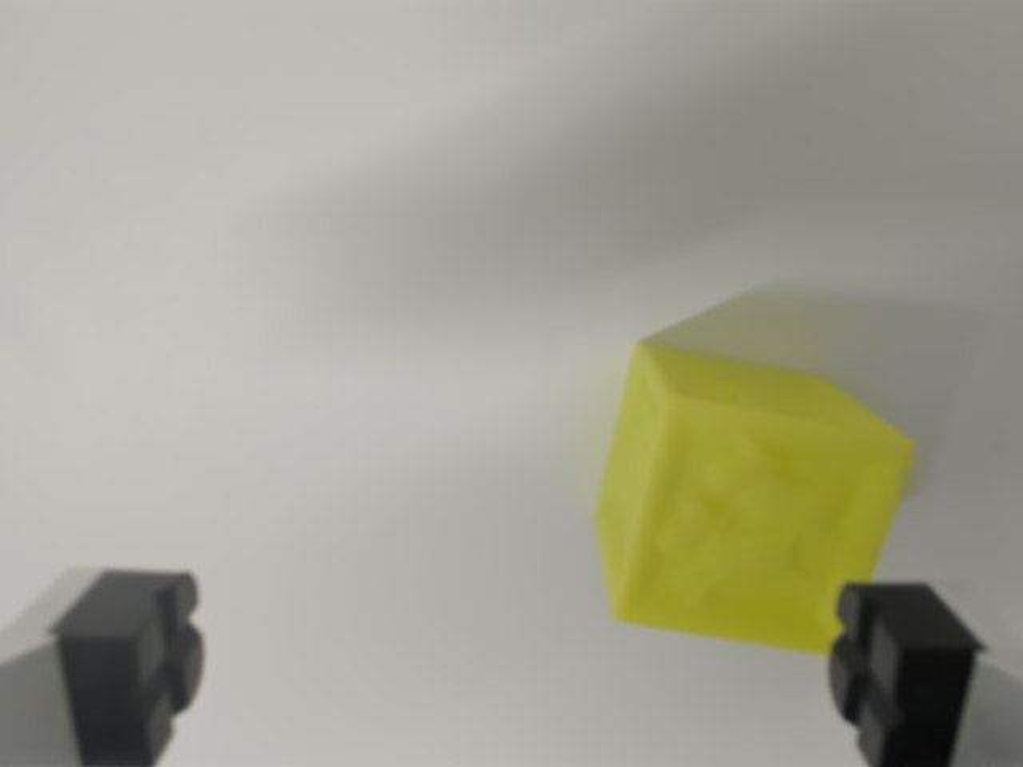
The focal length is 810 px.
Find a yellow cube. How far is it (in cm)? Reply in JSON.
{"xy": [755, 483], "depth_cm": 17.4}
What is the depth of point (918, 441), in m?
0.226
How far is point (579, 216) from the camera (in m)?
0.207
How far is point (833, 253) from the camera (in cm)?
21.0
